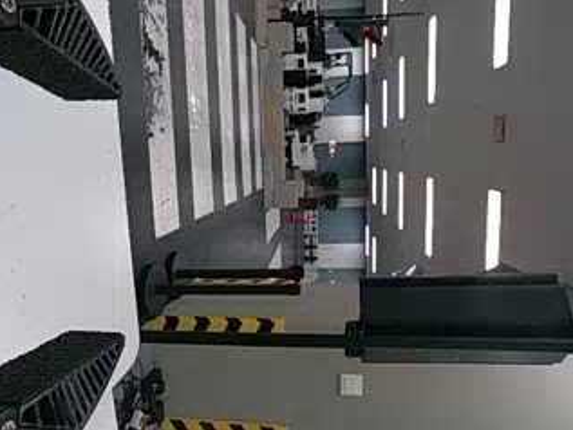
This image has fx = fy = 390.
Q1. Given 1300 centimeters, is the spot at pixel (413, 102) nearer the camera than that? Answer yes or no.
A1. Yes

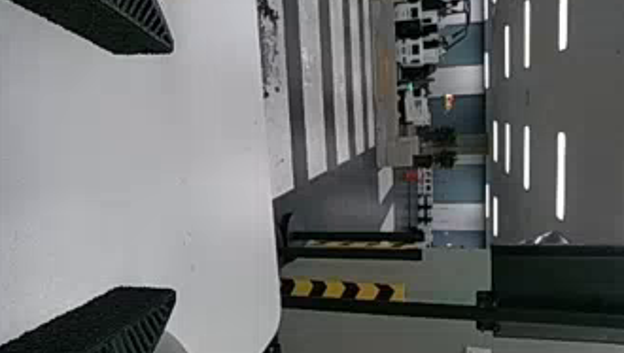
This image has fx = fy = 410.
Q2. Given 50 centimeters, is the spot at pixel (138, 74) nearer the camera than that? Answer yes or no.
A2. Yes

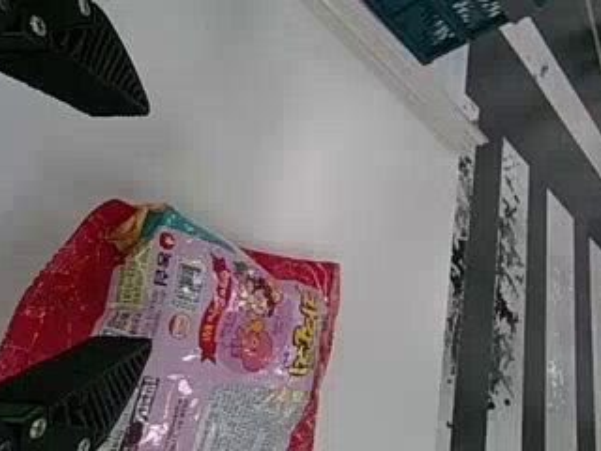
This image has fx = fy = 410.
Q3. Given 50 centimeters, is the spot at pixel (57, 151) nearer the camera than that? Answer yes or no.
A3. Yes

